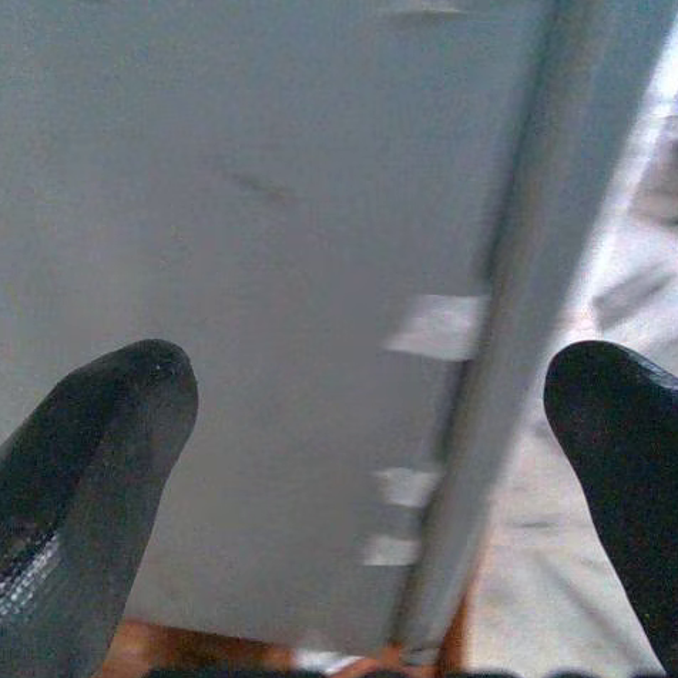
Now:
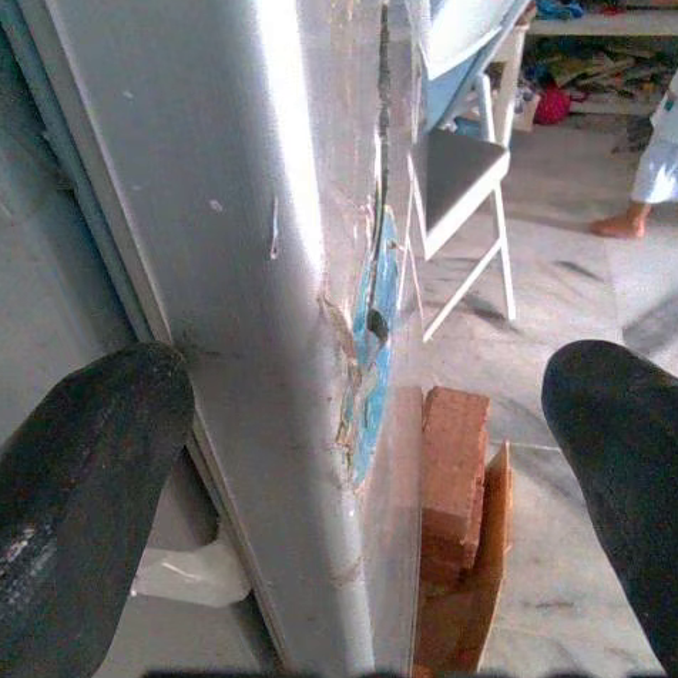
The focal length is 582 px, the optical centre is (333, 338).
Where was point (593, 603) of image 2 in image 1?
[546, 521]
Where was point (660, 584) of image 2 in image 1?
on the gripper
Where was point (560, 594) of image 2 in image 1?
[519, 514]
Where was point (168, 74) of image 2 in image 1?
out of view
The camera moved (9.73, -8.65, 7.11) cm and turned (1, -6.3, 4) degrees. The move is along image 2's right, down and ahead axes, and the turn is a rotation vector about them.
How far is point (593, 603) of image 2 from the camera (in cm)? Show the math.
Match in image 1: (546, 521)
Lens distortion: small
With the camera's turn undone = (546, 521) rotated by (-1, 6.3, -4) degrees = (637, 523)
Disparity in y = 523 - 603 = -80 px
Pixels from centre = 523 - 338 = 185 px
Depth = (focal length × move down - pixels from centre × move ahead) / disparity = (582 × (-8.65) - 185 × 7.11) / (-80) = (-5034.3 - 1315.35) / (-80) = -6349.65 / (-80) = 79.4 cm
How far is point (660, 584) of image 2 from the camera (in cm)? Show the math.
Match in image 1: it moves with the camera, so can't triangulate
Estimated depth ≈ 7.1 cm
